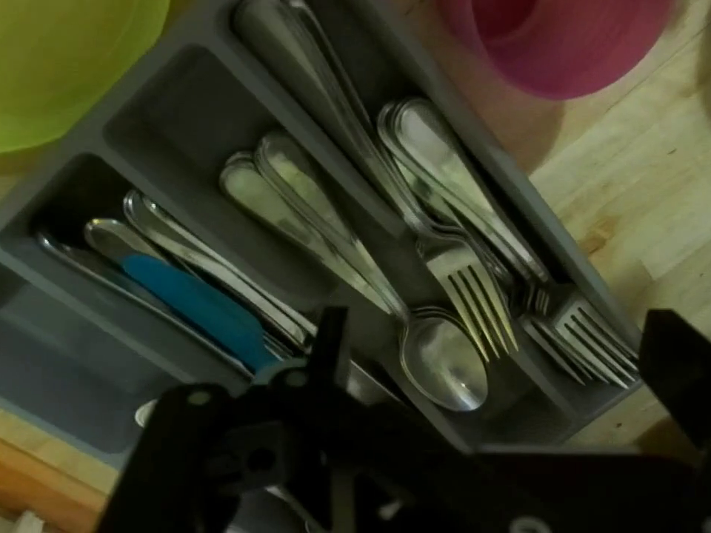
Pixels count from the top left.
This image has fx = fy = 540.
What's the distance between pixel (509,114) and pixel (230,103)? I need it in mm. 140
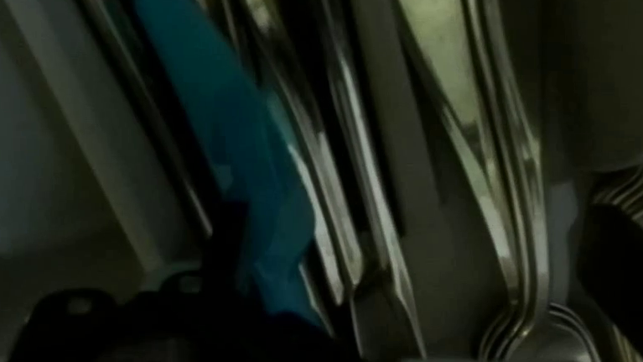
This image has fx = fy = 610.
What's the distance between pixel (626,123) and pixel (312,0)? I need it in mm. 88
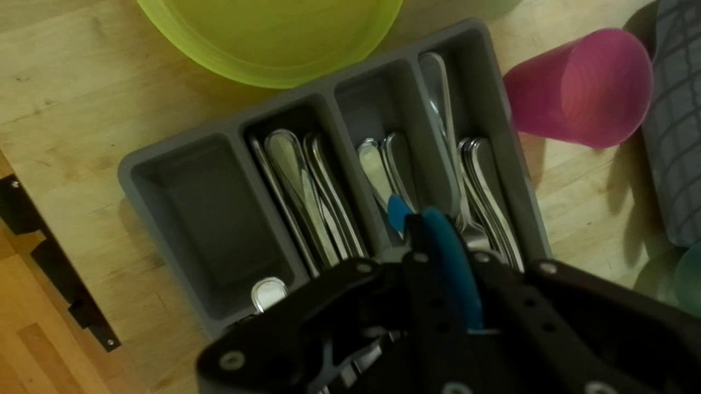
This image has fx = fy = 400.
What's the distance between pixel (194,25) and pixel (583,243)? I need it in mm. 385
